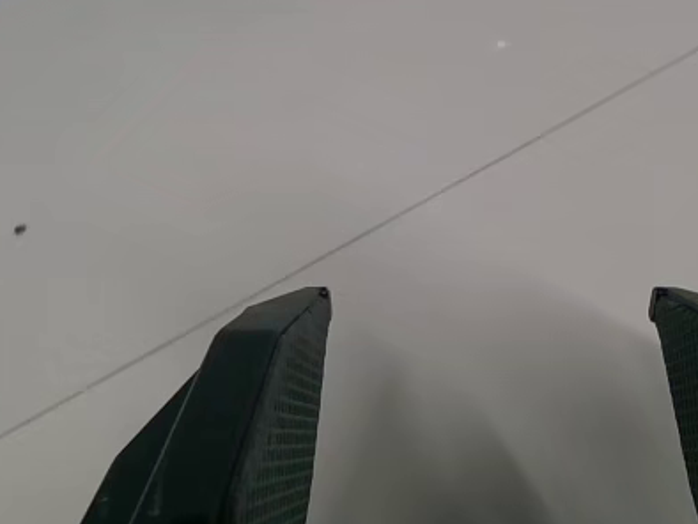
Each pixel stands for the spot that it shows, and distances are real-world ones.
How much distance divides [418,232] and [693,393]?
0.10 meters

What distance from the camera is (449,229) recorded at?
0.17 m

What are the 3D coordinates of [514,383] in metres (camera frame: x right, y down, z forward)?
(0.030, 0.022, 0.126)

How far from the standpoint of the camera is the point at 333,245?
0.18m

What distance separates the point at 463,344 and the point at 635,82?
0.11 m

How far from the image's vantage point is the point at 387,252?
0.568ft

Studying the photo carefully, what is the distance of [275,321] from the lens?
8.3 cm

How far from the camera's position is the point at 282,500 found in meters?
0.07

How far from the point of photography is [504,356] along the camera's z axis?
0.13 m

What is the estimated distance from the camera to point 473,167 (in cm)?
18.9

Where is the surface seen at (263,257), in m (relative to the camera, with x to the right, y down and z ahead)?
(-0.022, -0.001, 0.187)

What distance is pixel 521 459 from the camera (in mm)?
116

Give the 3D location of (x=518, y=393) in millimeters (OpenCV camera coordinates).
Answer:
(31, 24, 125)

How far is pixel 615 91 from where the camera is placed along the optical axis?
0.20 metres
